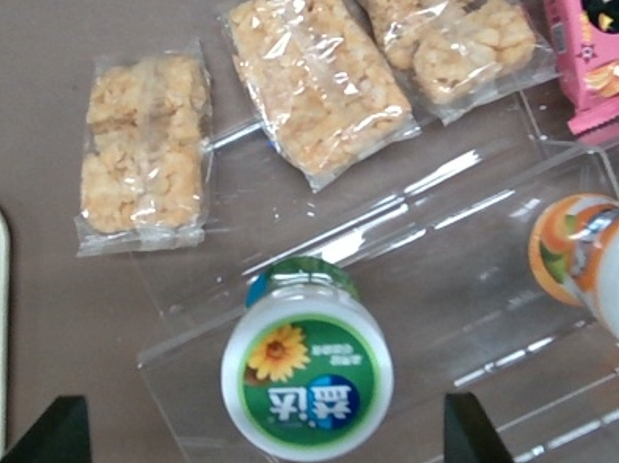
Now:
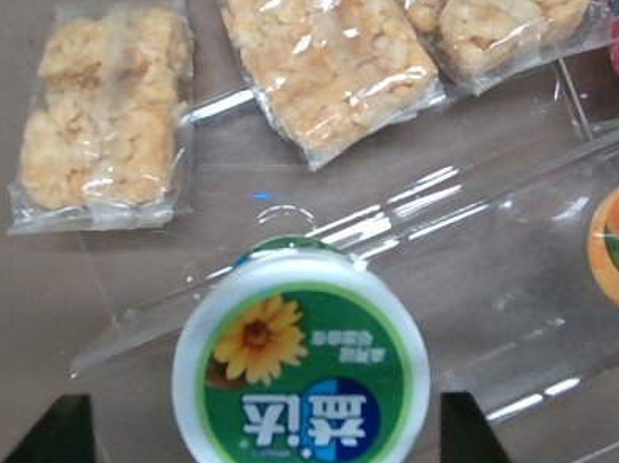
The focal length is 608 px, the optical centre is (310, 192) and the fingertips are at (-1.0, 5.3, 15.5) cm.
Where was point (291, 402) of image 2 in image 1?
[300, 392]
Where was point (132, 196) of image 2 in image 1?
[172, 222]
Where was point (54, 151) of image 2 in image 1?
[106, 188]
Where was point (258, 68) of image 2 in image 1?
[265, 107]
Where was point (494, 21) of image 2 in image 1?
[456, 64]
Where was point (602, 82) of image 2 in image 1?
[557, 97]
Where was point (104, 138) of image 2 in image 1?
[146, 177]
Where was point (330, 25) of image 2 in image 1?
[323, 70]
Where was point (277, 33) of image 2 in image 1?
[279, 76]
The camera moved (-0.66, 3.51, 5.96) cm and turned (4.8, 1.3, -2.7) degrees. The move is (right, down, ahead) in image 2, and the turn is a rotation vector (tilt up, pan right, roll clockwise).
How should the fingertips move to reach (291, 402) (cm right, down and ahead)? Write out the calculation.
Same point in image 1: (300, 392)
Lens distortion: small
Corrected for the turn = (300, 392) rotated by (-4.8, -1.3, 2.7) degrees = (275, 449)
Disparity in y = 449 - 402 = 47 px
Pixels from centre = 449 - 192 = 257 px
Depth = (focal length × move down - pixels from centre × move ahead) / disparity = (608 × 3.51 - 257 × 5.96) / 47 = (2134.08 - 1531.72) / 47 = 602.36 / 47 = 12.8 cm
Right of the camera = (x - centre x) × depth / focal length = (291 - 310) × 12.8 / 608 = -0.4 cm
Down from the camera = (y - centre y) × depth / focal length = (402 - 192) × 12.8 / 608 = 4.4 cm
From the fingertips = (right, down, depth) - fingertips = (-0.4, 4.4, 12.8) - (-1.0, 5.3, 15.5) = (0.6, -0.9, -2.7) cm
Would the fingertips close on that exact spot? maybe
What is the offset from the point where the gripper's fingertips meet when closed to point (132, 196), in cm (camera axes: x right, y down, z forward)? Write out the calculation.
Same point in image 1: (172, 222)
Lens distortion: small
Corrected for the turn = (172, 222) rotated by (-4.8, -1.3, 2.7) degrees = (154, 267)
Disparity in y = 267 - 196 = 71 px
Pixels from centre = 267 - 192 = 75 px
Depth = (focal length × move down - pixels from centre × move ahead) / disparity = (608 × 3.51 - 75 × 5.96) / 71 = (2134.08 - 447) / 71 = 1687.08 / 71 = 23.8 cm
Right of the camera = (x - centre x) × depth / focal length = (132 - 310) × 23.8 / 608 = -7.0 cm
Down from the camera = (y - centre y) × depth / focal length = (196 - 192) × 23.8 / 608 = 0.2 cm
From the fingertips = (right, down, depth) - fingertips = (-7.0, 0.2, 23.8) - (-1.0, 5.3, 15.5) = (-6.0, -5.1, 8.3) cm
Would the fingertips close on that exact spot? no
